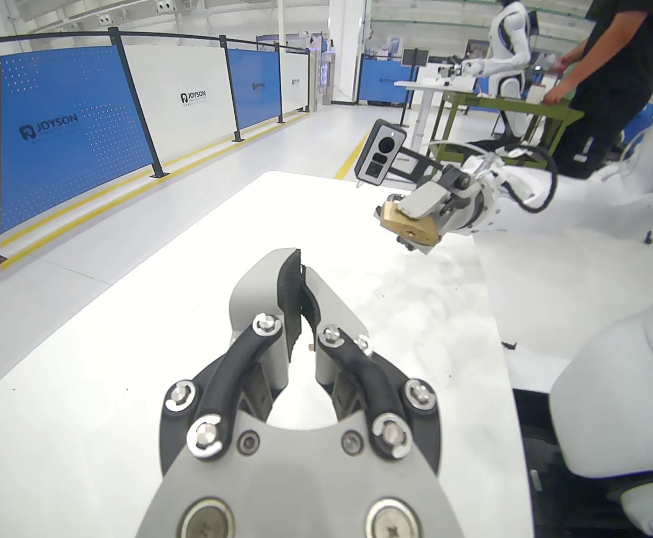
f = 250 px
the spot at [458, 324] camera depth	352 mm
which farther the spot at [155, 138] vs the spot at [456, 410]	the spot at [155, 138]
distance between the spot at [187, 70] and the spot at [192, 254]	2997 mm
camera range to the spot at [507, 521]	188 mm
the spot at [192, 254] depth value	464 mm
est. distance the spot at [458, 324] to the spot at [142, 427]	417 mm
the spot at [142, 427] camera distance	241 mm
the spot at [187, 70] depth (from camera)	2387 mm
